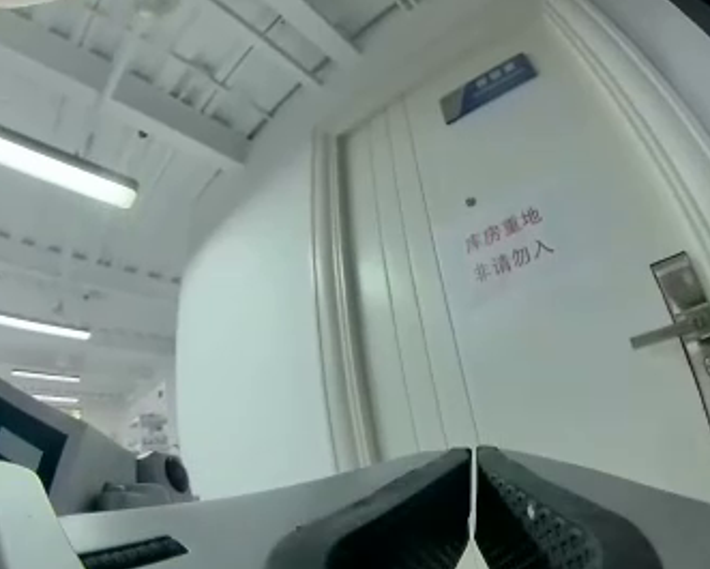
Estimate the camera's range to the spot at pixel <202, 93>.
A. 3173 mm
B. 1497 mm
B.
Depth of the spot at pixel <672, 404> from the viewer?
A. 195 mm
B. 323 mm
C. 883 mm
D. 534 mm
B.
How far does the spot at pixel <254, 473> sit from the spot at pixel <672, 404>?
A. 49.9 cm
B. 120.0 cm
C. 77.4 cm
B.
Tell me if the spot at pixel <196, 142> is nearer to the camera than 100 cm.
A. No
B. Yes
A.
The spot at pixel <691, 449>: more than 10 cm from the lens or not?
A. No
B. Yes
B.
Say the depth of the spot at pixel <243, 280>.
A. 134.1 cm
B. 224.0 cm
A.
